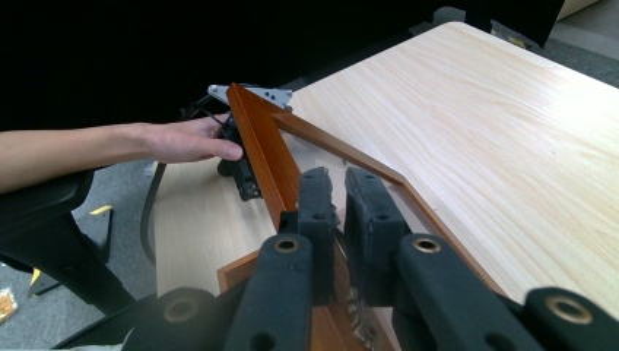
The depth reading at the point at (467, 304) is 54 millimeters.
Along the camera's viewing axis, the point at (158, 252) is 407 millimeters out.
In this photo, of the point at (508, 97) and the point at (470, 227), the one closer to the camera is the point at (470, 227).
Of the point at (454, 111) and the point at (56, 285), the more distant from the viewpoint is the point at (56, 285).
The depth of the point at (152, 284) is 1257 millimeters.
